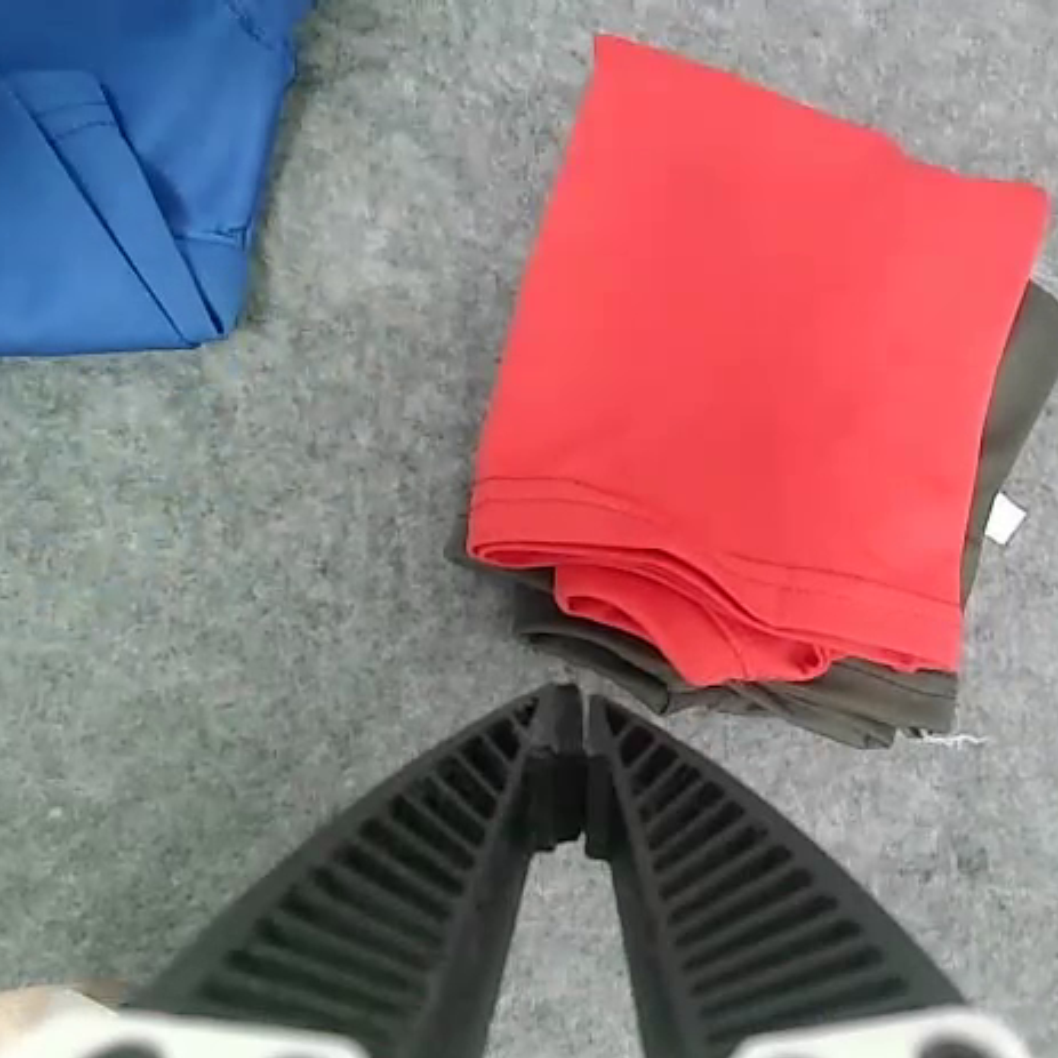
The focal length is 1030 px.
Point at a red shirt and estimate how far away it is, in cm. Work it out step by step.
Pixel: (757, 366)
Endpoints: (666, 710), (856, 126)
Span in pixels = √((856 − 666)² + (710 − 126)²) = 614 px
Actual span ≈ 18.6 cm
Depth = focal length × actual span / span in pixels = 1030 × 18.6 / 614 = 31.2 cm
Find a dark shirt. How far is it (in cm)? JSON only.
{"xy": [1020, 435], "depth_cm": 33.6}
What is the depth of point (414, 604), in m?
0.293
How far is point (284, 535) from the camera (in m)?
0.280
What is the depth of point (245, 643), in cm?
27.6
